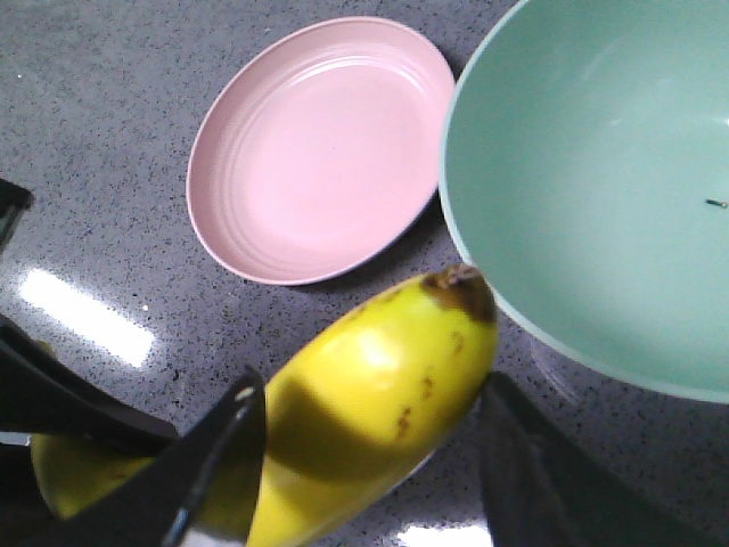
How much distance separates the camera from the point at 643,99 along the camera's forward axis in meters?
0.284

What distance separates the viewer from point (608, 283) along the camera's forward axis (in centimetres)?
26.8

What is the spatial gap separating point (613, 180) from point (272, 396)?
0.769 feet

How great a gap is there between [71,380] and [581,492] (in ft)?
0.523

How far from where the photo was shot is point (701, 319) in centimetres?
24.9

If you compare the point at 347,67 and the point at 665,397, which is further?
the point at 347,67

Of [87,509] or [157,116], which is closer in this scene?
[87,509]

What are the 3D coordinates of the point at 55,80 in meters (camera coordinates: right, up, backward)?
(-0.318, 0.184, -0.570)

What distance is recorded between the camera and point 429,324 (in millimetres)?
103

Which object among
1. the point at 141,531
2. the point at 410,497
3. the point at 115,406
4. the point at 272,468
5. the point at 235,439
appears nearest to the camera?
the point at 141,531

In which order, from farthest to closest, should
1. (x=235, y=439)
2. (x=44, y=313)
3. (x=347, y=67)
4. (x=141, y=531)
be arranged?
(x=44, y=313) → (x=347, y=67) → (x=235, y=439) → (x=141, y=531)

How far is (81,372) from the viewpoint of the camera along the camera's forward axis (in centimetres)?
40.8

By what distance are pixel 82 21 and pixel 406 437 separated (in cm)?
64.4

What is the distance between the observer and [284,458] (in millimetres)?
111

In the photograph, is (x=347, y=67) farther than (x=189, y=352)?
Yes

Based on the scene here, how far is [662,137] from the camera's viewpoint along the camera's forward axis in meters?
0.285

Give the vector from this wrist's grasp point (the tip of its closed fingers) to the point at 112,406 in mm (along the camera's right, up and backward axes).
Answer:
(-83, -14, -63)

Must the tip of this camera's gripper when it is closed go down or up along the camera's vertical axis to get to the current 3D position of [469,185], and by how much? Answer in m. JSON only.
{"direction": "up", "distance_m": 0.066}

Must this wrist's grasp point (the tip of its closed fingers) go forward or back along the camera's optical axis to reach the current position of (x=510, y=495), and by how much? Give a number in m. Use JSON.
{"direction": "back", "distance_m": 0.027}

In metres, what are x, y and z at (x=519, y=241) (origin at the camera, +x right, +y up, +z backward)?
(0.071, 0.010, -0.261)

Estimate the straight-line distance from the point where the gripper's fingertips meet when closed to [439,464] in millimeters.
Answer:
185

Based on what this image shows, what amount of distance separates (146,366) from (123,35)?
347 mm

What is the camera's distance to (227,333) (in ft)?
1.212

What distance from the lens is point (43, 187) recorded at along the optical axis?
0.510 meters

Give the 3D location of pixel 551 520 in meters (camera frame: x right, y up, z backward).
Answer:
(0.023, -0.033, -0.071)

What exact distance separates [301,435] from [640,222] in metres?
0.232
